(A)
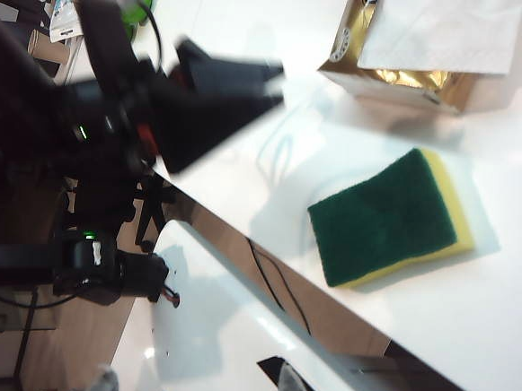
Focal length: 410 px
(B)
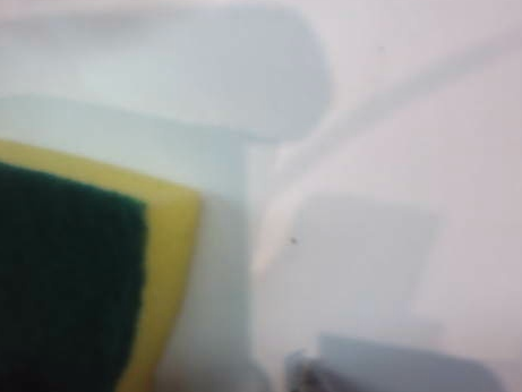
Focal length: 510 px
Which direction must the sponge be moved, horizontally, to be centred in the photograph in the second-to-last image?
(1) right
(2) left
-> 2
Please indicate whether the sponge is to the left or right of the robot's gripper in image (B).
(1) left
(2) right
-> 1
